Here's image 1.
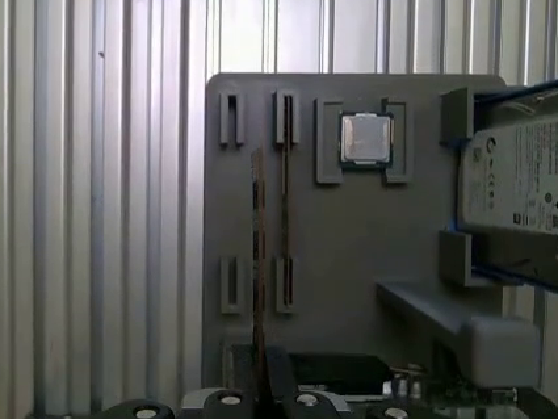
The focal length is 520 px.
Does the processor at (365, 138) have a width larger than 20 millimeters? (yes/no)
Yes
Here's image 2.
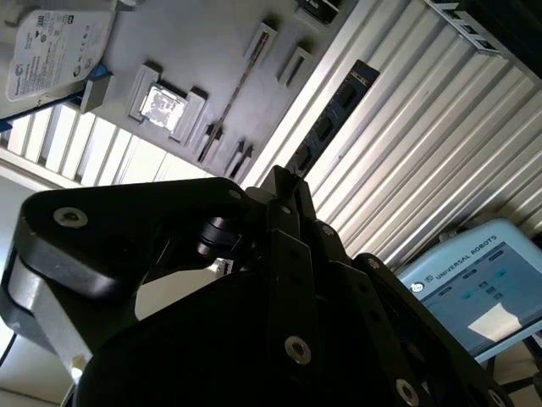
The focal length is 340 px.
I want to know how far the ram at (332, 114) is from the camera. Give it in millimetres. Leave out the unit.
143
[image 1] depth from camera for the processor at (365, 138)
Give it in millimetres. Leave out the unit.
342
